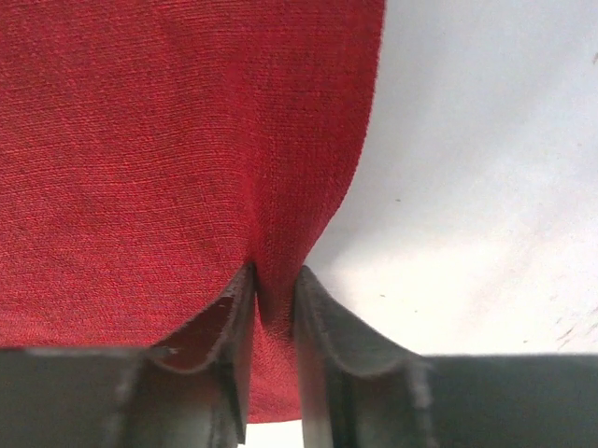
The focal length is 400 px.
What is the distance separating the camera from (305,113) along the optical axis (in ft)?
0.370

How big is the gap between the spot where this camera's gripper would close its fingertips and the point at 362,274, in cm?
3.3

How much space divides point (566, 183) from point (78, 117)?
15.4 centimetres

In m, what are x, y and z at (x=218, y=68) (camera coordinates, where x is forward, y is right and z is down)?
(0.111, -0.023, -0.043)

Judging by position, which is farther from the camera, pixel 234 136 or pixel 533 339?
pixel 533 339

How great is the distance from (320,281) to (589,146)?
96 millimetres

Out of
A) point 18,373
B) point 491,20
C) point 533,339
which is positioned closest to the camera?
point 18,373

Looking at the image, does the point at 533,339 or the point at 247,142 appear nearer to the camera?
the point at 247,142

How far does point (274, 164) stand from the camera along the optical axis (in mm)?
121

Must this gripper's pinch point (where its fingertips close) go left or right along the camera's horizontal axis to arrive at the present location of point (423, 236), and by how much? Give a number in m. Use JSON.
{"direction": "right", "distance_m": 0.053}

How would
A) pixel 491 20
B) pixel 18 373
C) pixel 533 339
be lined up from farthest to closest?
1. pixel 533 339
2. pixel 491 20
3. pixel 18 373

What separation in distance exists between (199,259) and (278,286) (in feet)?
0.105

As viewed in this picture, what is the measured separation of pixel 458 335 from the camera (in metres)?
0.173

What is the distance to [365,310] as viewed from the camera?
16.5 cm

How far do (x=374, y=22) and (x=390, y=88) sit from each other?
0.019 meters

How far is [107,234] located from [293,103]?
0.085 metres

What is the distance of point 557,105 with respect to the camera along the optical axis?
0.385 ft

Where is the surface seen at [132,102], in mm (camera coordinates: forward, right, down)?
(116, -49, -36)

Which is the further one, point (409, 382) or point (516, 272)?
point (516, 272)

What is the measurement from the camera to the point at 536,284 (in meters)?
0.156

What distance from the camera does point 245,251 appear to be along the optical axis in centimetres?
14.7

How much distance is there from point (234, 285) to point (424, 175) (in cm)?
6.9

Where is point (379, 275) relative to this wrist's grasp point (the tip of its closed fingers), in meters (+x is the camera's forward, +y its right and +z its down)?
(0.005, 0.039, 0.003)

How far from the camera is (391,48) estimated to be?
0.356 feet

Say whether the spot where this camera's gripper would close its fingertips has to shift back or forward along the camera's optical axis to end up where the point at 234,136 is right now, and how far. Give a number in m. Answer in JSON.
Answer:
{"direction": "back", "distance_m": 0.027}

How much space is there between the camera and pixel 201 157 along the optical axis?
12.7 centimetres

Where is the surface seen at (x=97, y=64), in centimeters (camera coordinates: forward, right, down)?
(11.0, -5.7, -4.5)
